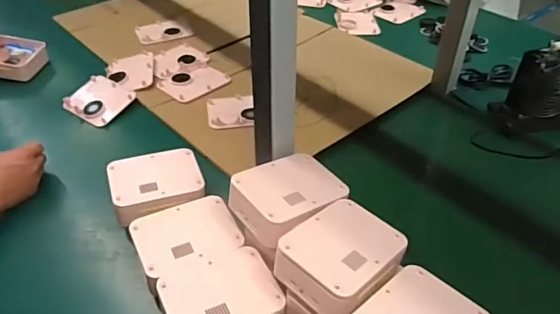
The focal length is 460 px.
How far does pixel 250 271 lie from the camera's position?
21.52 inches

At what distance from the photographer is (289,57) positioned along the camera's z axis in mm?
540

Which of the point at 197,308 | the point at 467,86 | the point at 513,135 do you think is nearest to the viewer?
the point at 197,308

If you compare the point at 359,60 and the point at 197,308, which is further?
the point at 359,60

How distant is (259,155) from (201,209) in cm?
10.7

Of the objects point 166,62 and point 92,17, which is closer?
point 166,62

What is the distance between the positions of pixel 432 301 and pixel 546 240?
544 millimetres

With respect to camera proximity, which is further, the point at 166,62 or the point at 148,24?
the point at 148,24

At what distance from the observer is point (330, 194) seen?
560 mm

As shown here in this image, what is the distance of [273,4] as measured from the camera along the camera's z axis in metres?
0.483

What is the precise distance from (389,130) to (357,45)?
0.248 m

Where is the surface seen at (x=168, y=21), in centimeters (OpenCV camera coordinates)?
(-27.1, -33.0, 112.0)

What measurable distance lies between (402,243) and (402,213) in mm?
244

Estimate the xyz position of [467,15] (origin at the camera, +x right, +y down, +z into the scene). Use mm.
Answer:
(327, -247, 804)

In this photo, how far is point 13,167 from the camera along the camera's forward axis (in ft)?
2.210

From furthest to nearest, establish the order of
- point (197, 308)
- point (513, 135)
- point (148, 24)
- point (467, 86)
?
point (148, 24) > point (467, 86) > point (513, 135) > point (197, 308)

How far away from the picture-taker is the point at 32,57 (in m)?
0.969

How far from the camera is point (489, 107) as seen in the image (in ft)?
2.838

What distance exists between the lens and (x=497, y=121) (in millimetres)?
822

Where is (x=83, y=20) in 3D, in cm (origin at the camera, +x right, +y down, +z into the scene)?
(-47.0, -32.7, 109.9)

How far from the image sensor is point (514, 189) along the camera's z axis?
3.037 feet

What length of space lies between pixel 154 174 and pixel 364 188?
345 mm

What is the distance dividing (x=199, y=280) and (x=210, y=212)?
10.6cm
